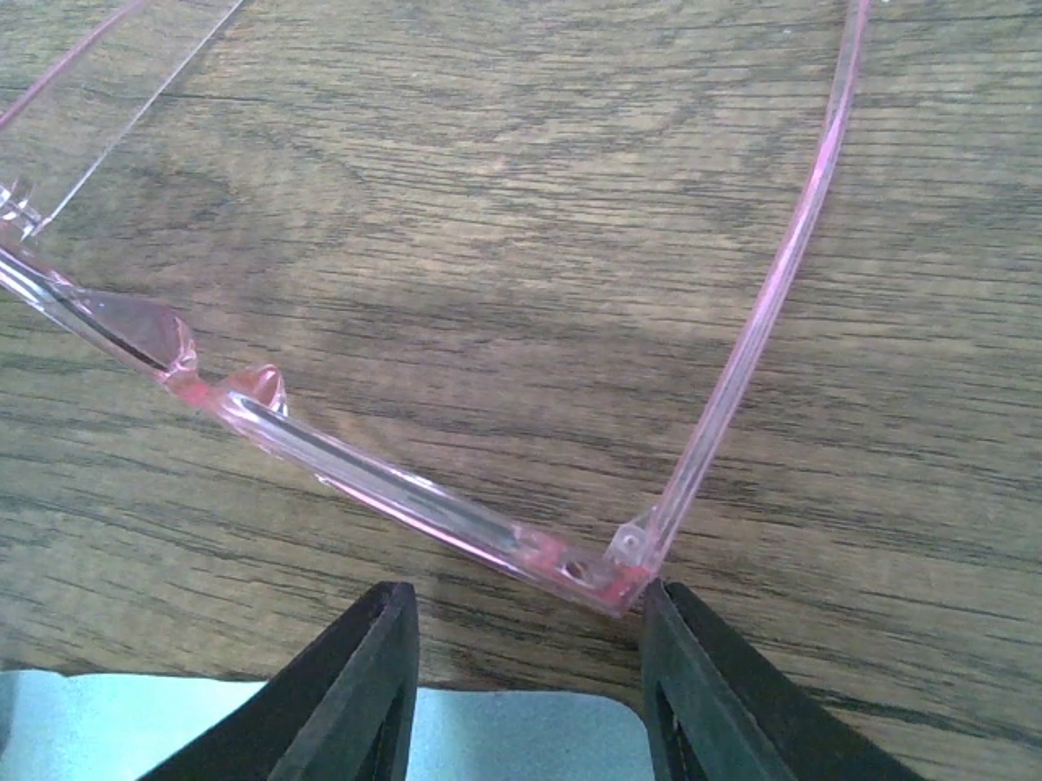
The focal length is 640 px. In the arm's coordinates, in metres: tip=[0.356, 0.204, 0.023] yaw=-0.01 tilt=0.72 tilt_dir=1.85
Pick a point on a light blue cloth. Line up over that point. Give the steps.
Light blue cloth: pixel (88, 728)
Where the gripper would land: (541, 614)
Gap right in the image: about -0.089 m
Gap up in the image: about -0.023 m
Image right, in the arm's axes = (cos(yaw), sin(yaw)) = (cos(-0.01), sin(-0.01)) = (1.000, -0.010)
Image up, in the arm's axes = (-sin(yaw), cos(yaw)) = (0.010, 1.000)
Move = gap right * image right + gap up * image up = -0.089 * (1.000, -0.010) + (-0.023) * (0.010, 1.000) = (-0.089, -0.022) m
Target = tip + move = (0.356, 0.204) + (-0.089, -0.022) = (0.267, 0.182) m
Length of the move = sqrt((-0.089)^2 + (-0.022)^2) = 0.092 m
Lined up already (within 0.02 m)? 0.092 >= 0.02, so no
